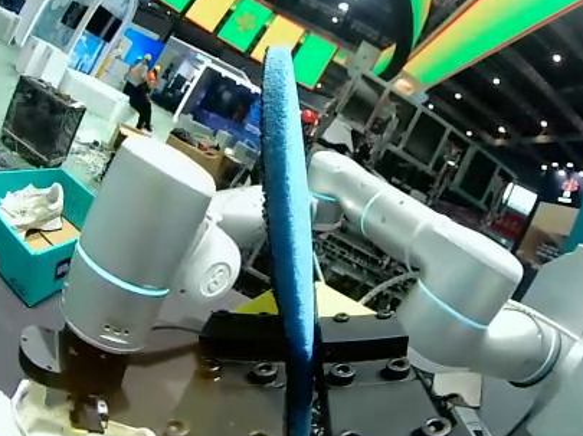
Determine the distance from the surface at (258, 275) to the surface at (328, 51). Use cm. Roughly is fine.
581cm
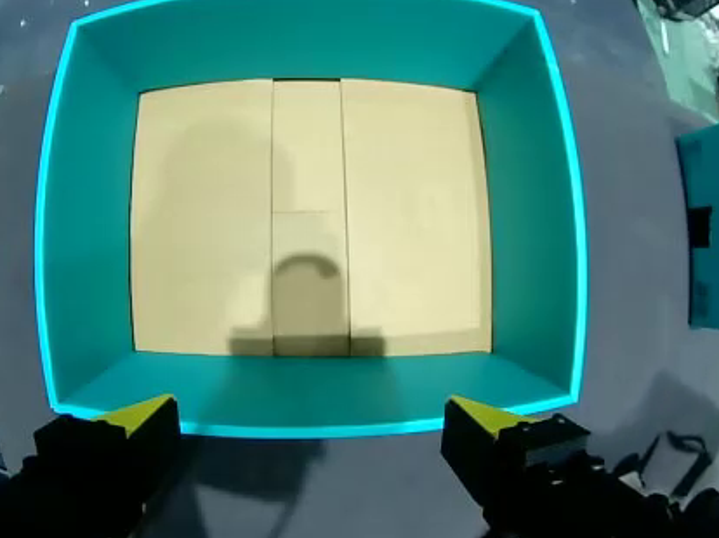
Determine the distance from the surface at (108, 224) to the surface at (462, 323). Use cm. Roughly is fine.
34cm
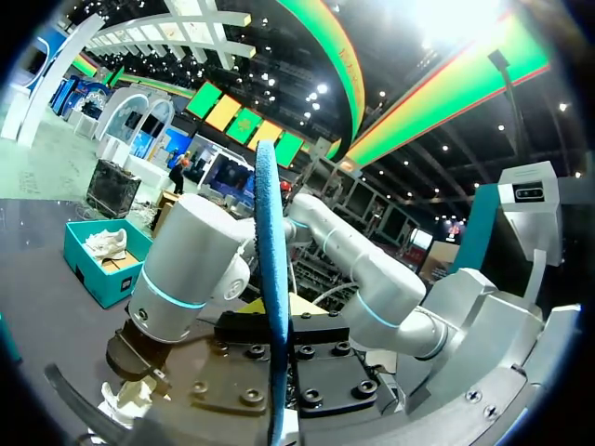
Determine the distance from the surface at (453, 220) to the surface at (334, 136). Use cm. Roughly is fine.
573cm
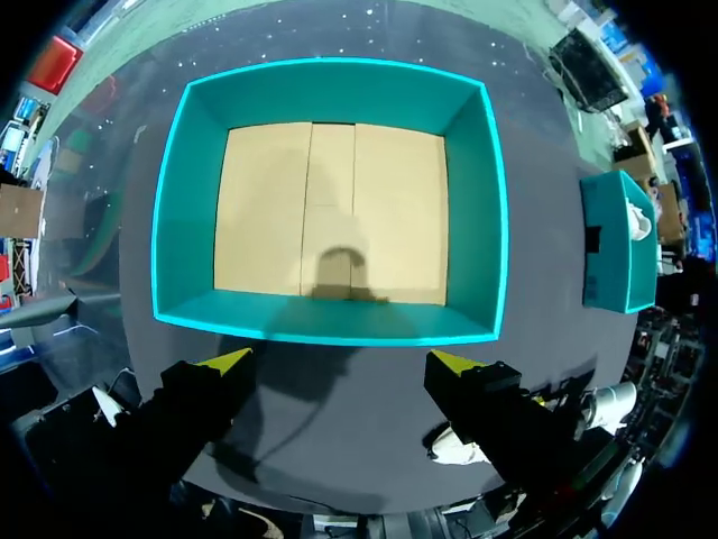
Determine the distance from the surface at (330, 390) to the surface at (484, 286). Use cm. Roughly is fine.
28cm
